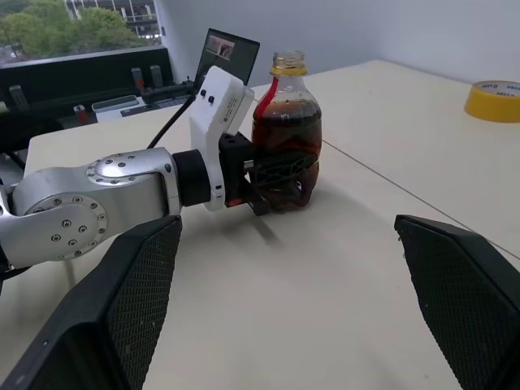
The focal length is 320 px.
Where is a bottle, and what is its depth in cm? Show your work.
Location: (286, 149)
Edge pixels: (252, 131), (321, 131)
Size in the image = 321 - 252 = 69 px
True size ≈ 6.9 cm
Distance = focal length × true size / size in the image = 320 × 6.9 / 69 = 32.0 cm
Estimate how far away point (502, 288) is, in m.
0.060
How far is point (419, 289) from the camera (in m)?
0.090
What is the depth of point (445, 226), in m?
0.084
